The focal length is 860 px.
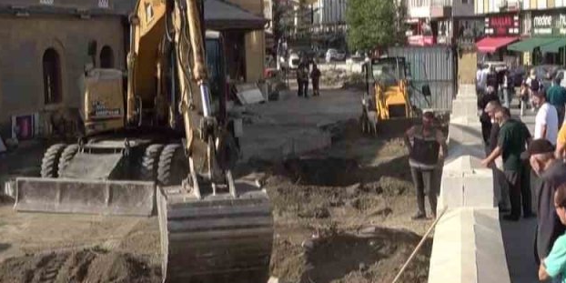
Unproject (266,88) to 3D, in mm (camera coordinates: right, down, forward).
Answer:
(-796, -2550, 41643)

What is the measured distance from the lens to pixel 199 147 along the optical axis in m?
10.9

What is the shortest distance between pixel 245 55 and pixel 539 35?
23.4 meters

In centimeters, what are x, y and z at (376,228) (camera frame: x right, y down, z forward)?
(118, 111, 1090)

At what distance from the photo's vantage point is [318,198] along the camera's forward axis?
14.9 meters

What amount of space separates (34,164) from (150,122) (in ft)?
18.2

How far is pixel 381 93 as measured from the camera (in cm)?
2554

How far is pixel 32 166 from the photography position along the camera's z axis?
65.9 feet

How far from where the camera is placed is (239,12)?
39369 millimetres

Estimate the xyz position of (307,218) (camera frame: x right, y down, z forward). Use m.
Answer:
(0.38, 1.20, 13.43)

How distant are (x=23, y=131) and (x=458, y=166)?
18394 mm

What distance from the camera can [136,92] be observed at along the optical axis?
1563 centimetres

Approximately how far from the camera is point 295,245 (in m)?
10.4

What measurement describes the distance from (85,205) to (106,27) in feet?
56.2

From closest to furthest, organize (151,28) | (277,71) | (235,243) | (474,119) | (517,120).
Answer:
1. (235,243)
2. (517,120)
3. (151,28)
4. (474,119)
5. (277,71)

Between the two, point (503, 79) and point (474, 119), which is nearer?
point (474, 119)

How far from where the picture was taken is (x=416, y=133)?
12.4 meters

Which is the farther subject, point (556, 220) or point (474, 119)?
point (474, 119)

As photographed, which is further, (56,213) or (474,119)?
(474,119)

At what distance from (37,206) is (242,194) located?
21.8ft

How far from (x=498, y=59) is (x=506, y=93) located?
3465 cm

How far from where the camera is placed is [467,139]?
15.0m

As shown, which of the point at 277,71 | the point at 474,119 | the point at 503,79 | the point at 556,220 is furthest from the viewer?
the point at 277,71
